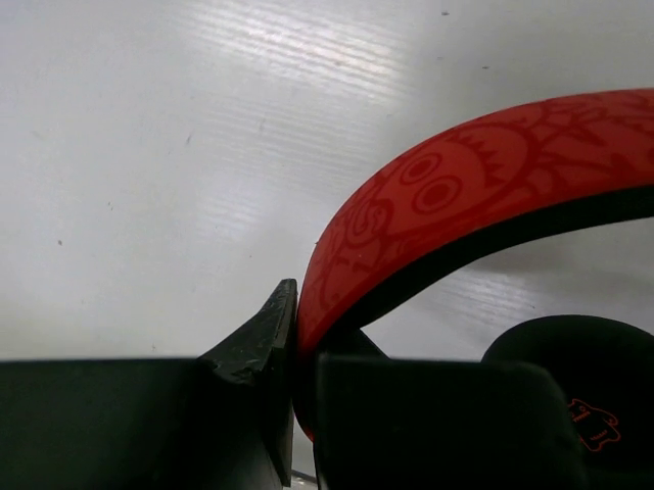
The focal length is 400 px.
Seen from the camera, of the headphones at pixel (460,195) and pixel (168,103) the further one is pixel (168,103).
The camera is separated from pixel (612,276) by 23.6 centimeters.
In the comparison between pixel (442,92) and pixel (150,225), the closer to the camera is pixel (442,92).
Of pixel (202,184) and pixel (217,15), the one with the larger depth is pixel (202,184).
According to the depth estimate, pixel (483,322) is 26.6 centimeters from the camera.
